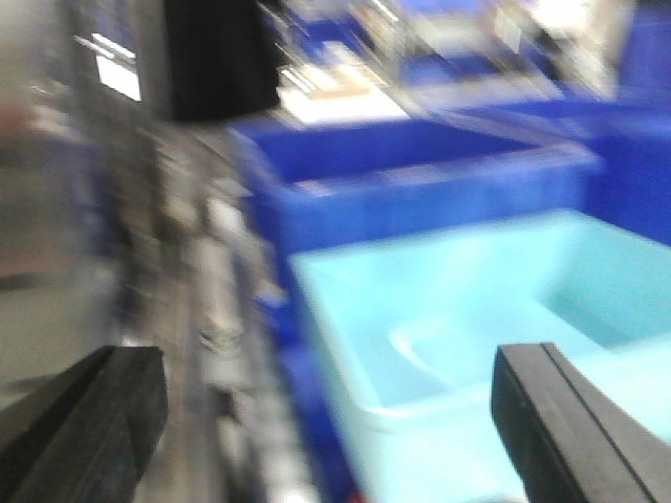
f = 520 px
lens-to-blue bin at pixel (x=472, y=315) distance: 0.537 m.
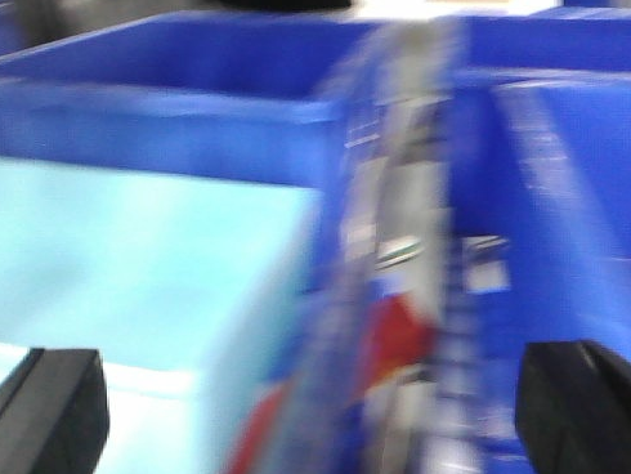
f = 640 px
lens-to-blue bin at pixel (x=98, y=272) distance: 0.535 m.
